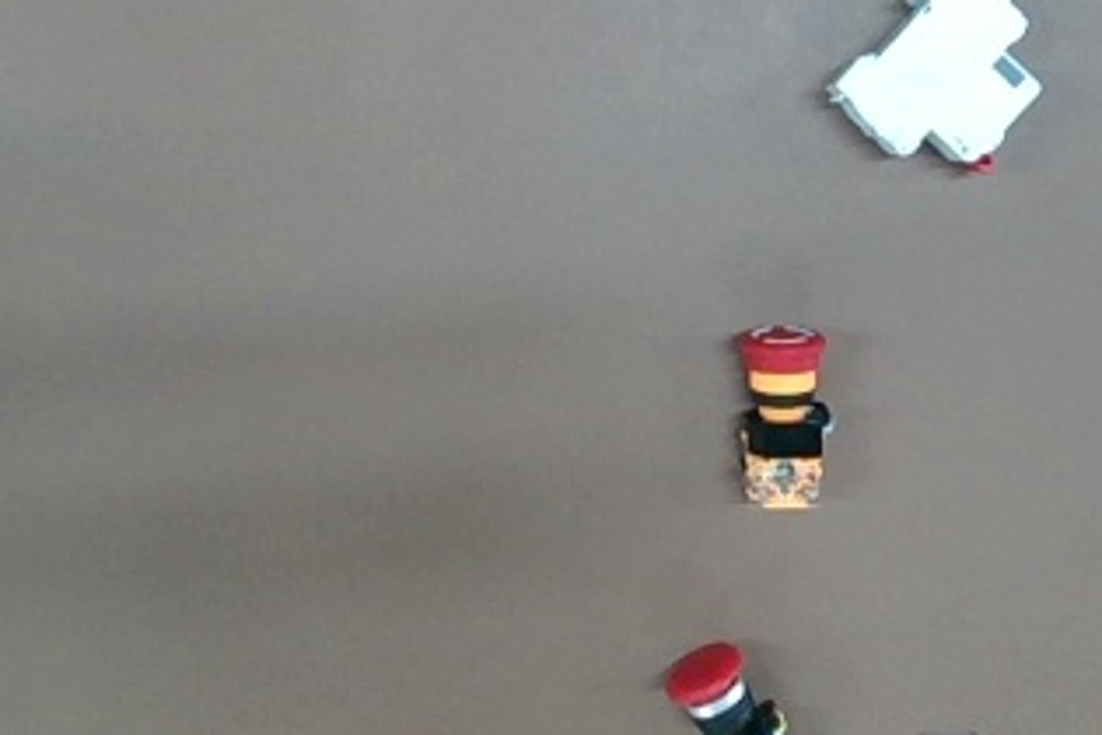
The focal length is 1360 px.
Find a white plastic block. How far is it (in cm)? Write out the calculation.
Pixel: (946, 89)
Edges: (886, 146), (1014, 6)
Span in pixels = √((1014 − 886)² + (146 − 6)²) = 190 px
True span ≈ 7.9 cm
Depth = focal length × true span ÷ span in pixels = 1360 × 7.9 ÷ 190 = 56.5 cm
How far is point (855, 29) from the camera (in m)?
0.605
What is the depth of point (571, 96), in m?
0.610
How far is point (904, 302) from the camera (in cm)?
61.7
